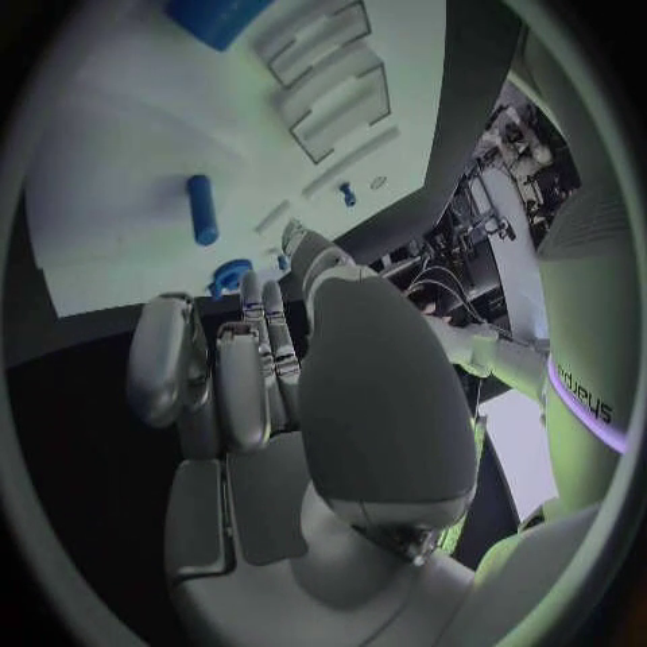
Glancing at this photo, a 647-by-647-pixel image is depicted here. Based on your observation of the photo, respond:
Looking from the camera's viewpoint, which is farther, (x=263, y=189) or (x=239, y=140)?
(x=263, y=189)

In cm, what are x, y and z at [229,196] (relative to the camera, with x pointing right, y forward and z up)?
(-7.8, 13.1, 8.7)

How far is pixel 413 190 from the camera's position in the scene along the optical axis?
0.854 ft

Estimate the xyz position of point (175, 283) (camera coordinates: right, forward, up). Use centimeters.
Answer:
(-19.5, 19.8, 4.2)

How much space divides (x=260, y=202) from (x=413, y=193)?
0.267m

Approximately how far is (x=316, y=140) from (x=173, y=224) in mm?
130

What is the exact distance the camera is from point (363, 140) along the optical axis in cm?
13.5

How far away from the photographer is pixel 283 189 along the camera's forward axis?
157 millimetres

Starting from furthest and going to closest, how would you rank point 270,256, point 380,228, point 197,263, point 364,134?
point 380,228 → point 270,256 → point 197,263 → point 364,134

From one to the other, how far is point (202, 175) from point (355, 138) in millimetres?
128

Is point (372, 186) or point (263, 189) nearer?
point (263, 189)

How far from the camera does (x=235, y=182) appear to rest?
122 millimetres

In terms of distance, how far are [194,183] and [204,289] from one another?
194 mm

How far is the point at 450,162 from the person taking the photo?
0.207m

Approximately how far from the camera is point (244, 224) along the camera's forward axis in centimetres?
17.6

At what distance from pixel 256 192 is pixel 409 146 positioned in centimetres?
17.1

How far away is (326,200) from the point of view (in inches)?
7.74

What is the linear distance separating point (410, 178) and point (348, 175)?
129 mm

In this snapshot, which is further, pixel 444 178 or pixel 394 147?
pixel 444 178

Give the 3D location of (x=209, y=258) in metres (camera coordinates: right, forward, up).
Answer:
(-0.136, 0.195, 0.063)

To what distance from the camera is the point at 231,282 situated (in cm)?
25.2

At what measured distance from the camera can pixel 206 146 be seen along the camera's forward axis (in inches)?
3.23

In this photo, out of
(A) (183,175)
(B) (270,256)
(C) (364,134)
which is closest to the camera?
(A) (183,175)
